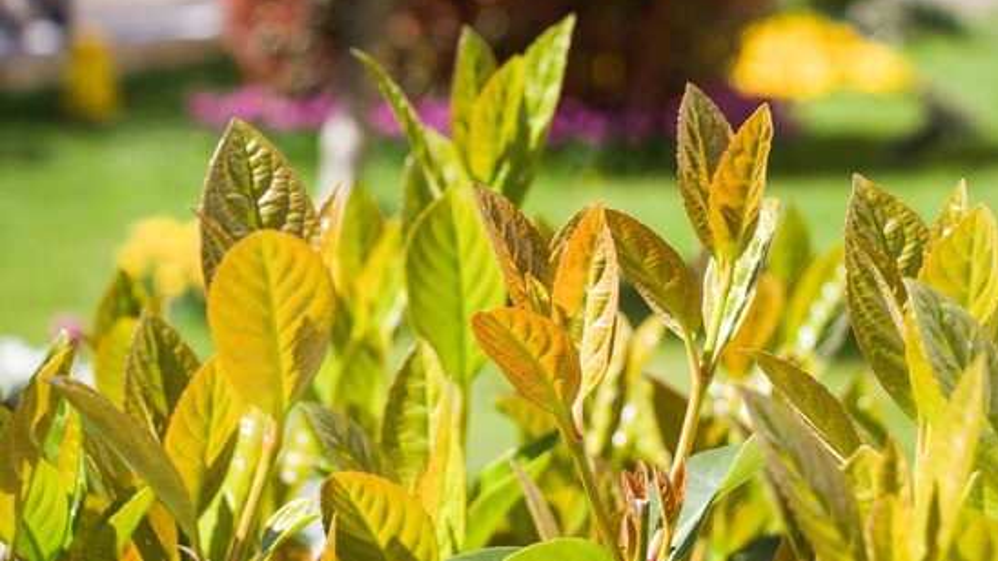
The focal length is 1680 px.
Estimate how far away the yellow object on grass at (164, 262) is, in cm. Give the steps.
Edge pixels: (115, 258), (200, 259)
Real span ≈ 25.6 cm
Span in pixels = √((200 − 115)² + (259 − 258)²) = 85 px
Distance = focal length × real span ÷ span in pixels = 1680 × 25.6 ÷ 85 = 506.0 cm
